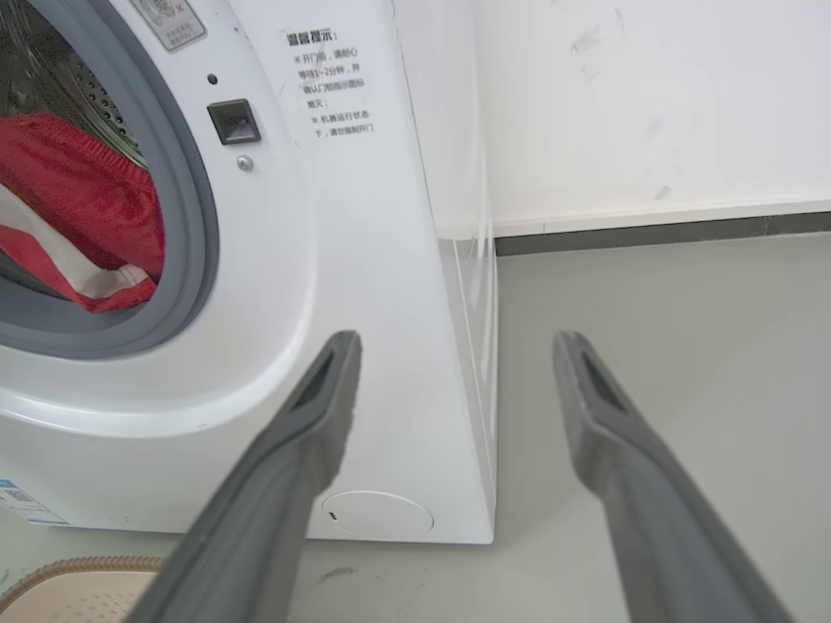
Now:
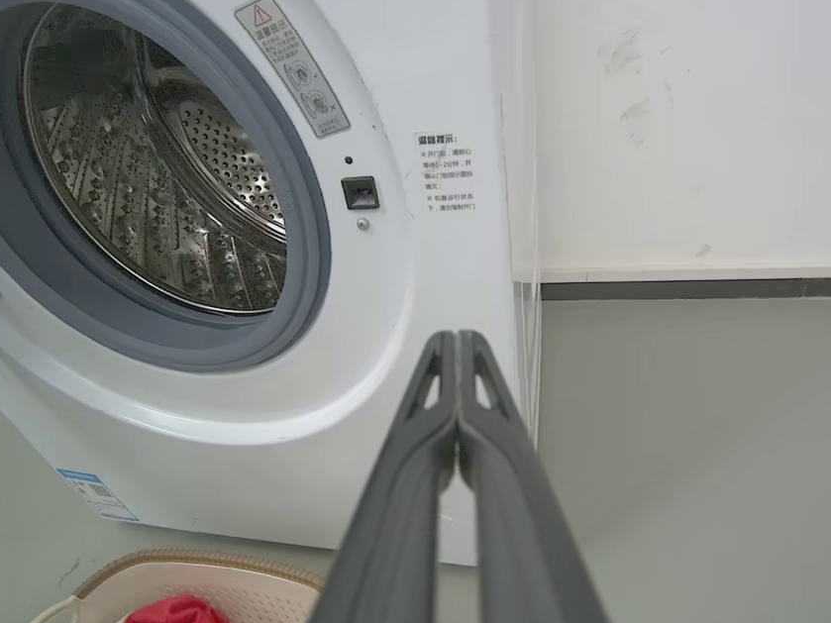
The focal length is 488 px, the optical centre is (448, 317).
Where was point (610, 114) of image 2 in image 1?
[557, 47]
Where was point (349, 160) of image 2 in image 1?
[213, 80]
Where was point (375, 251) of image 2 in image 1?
[265, 196]
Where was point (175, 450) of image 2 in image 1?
[86, 448]
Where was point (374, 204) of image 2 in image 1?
[254, 136]
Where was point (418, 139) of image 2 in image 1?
[287, 38]
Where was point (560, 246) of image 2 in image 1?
[513, 197]
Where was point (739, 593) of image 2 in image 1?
hidden
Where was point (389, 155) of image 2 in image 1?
[257, 66]
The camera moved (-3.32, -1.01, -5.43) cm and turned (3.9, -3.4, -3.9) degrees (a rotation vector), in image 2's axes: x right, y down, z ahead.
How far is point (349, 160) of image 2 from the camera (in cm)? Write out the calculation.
In image 1: (213, 80)
Lens distortion: small
Corrected for the turn = (213, 80) rotated by (-3.9, 3.4, 3.9) degrees = (269, 112)
Disparity in x = 269 - 349 = -80 px
Pixels from centre = 269 - 448 = -179 px
Depth = (focal length * move right - pixels from centre * move ahead) / disparity = (488 * (-3.32) - (-179) * (-5.43)) / (-80) = (-1620.16 - 971.97) / (-80) = -2592.13 / (-80) = 32.4 cm
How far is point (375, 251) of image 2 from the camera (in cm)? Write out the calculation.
In image 1: (265, 196)
Lens distortion: small
Corrected for the turn = (265, 196) rotated by (-3.9, 3.4, 3.9) degrees = (307, 222)
Disparity in x = 307 - 375 = -68 px
Pixels from centre = 307 - 448 = -141 px
Depth = (focal length * move right - pixels from centre * move ahead) / disparity = (488 * (-3.32) - (-141) * (-5.43)) / (-68) = (-1620.16 - 765.63) / (-68) = -2385.79 / (-68) = 35.1 cm
